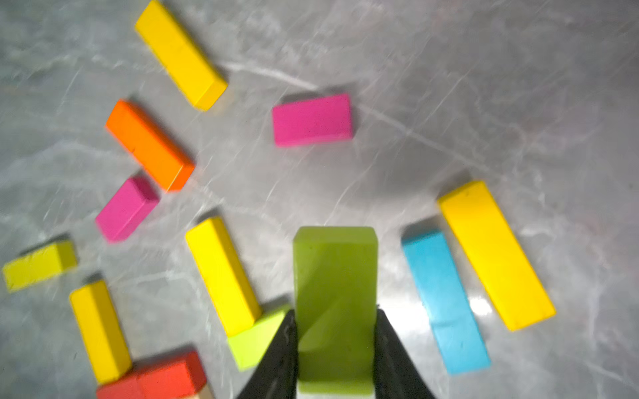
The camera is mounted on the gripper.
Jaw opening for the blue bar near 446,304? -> Close to 2.8 cm.
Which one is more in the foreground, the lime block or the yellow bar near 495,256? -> The lime block sits closer.
